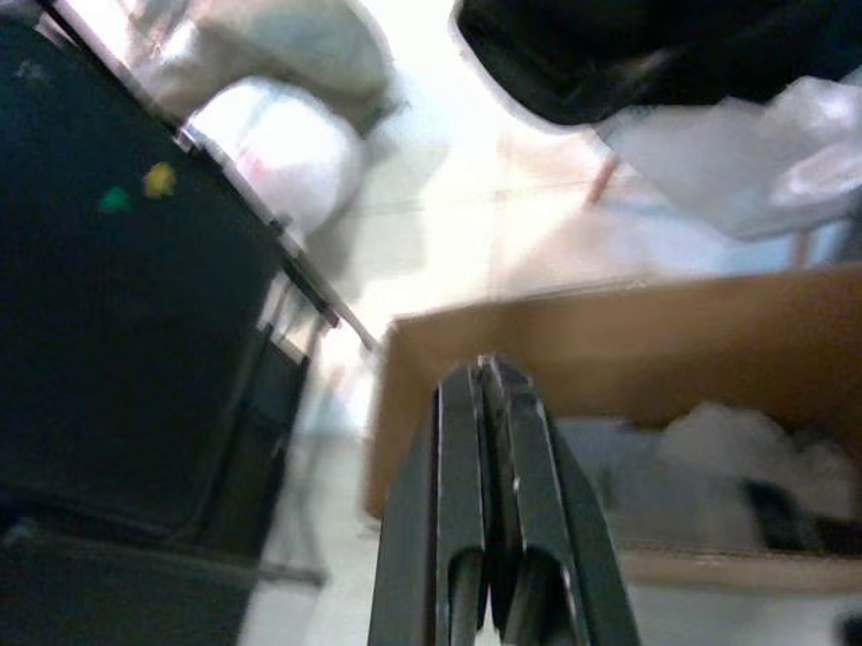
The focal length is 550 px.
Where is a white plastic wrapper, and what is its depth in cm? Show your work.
Pixel: (294, 151)
Edge pixels: (228, 87), (343, 204)
Apparent span = √((343 - 228)² + (204 - 87)²) = 164 px
Physical span ≈ 31.7 cm
Depth = focal length · physical span / apparent span = 550 · 31.7 / 164 = 106.3 cm
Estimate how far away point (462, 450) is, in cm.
7.8
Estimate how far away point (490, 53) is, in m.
0.571
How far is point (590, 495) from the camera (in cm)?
7.3
